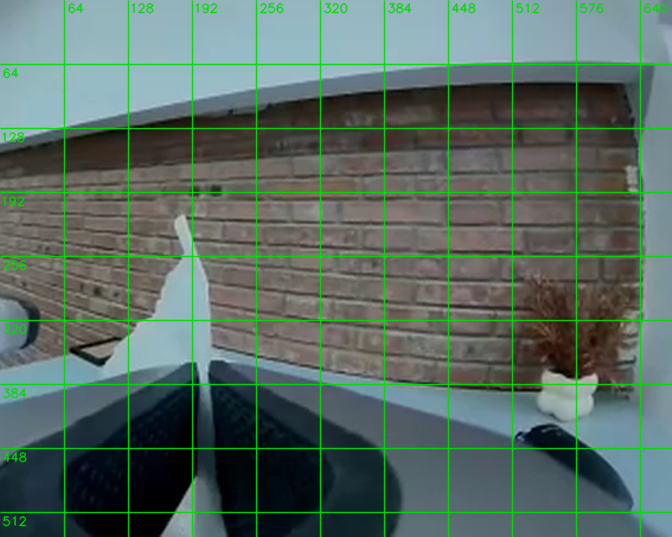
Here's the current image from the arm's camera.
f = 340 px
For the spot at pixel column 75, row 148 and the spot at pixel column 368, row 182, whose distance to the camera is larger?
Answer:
The spot at pixel column 75, row 148 is deeper.
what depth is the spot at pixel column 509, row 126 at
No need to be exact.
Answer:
That's 30 inches.
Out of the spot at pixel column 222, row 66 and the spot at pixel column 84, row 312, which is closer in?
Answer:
The spot at pixel column 222, row 66, I think.
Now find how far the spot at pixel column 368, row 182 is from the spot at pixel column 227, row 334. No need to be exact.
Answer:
I get 21 inches.
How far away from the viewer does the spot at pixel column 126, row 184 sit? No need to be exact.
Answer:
That's 38 inches.
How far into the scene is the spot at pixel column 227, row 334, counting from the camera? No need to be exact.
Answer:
The camera is 35 inches from the spot at pixel column 227, row 334.
